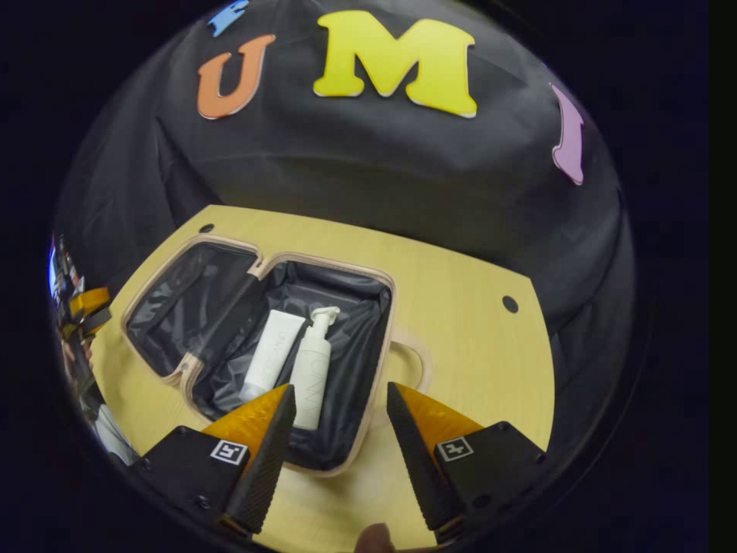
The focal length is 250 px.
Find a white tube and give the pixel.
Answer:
(272,354)

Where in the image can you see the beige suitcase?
(355,322)

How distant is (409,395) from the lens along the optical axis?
0.124 m

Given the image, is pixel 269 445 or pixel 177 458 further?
pixel 269 445

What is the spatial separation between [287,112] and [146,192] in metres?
0.507

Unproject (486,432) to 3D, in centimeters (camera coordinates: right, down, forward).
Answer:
(5.1, 6.8, 7.5)

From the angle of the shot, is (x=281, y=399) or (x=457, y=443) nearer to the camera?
(x=457, y=443)

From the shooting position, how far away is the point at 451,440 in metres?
0.073

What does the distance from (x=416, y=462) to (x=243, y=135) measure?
2.505 ft

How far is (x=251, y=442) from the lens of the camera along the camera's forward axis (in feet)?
0.237

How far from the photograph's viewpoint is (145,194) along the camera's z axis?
0.513 meters

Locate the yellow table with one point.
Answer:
[464,337]

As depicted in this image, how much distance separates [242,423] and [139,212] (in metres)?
0.896

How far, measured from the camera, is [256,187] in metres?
0.648

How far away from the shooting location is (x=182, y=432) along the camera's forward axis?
59 mm

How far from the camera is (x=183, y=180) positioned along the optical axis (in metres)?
0.548

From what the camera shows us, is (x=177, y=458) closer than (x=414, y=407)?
Yes

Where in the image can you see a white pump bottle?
(312, 372)

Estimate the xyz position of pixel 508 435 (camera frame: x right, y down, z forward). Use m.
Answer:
(0.060, 0.069, 0.070)

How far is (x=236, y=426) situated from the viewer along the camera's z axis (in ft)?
0.270

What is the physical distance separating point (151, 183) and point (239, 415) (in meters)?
0.821
